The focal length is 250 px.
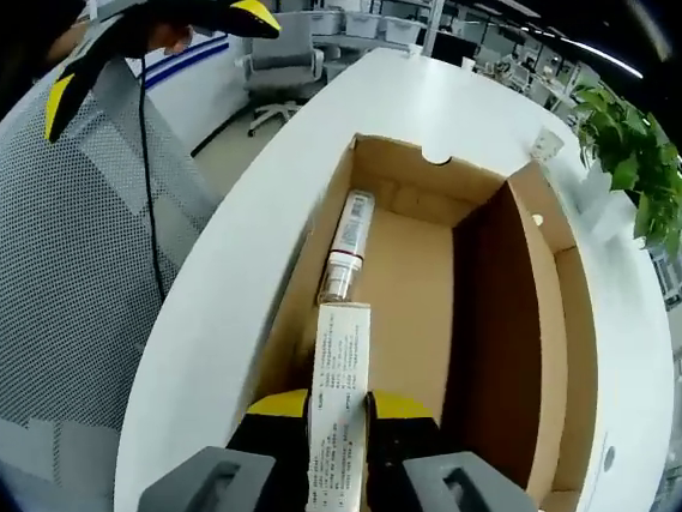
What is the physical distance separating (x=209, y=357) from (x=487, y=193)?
0.299m

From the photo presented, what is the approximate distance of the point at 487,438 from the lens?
117 millimetres

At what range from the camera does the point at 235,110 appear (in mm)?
1844

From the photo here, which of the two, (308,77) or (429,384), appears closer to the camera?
(429,384)

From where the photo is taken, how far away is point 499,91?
2.684ft

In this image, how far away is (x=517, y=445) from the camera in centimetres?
8.9

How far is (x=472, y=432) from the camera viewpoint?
13.3cm

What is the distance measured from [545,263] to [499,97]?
0.964 meters

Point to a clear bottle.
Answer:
[348,248]

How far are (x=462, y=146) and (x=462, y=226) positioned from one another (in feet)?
0.759

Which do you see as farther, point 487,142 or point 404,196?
point 487,142

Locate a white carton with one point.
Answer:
(339,428)

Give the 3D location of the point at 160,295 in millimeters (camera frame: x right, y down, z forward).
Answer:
(-196, 39, 220)

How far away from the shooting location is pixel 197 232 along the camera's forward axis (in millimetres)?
262

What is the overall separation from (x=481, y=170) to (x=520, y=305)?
5.08 inches

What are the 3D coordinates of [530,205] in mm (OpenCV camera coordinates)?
(205, -59, 216)

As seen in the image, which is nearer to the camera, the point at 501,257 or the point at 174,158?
the point at 501,257

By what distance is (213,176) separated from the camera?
1456 mm

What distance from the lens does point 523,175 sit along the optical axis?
0.633 ft
